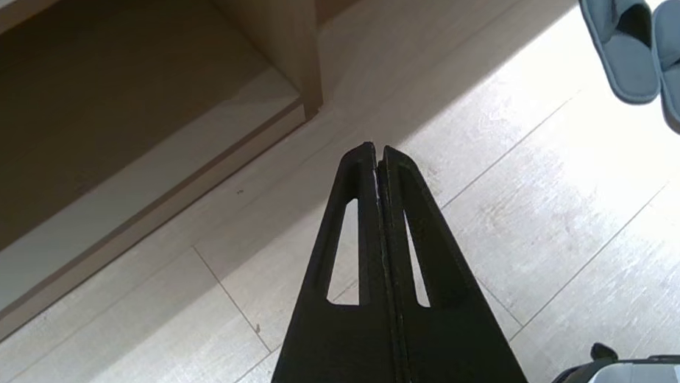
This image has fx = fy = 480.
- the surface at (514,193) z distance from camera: 29.1 in
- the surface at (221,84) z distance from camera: 28.4 in
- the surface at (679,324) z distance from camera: 26.2 in
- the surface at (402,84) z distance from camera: 32.0 in
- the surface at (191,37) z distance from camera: 29.6 in
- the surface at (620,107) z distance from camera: 31.3 in
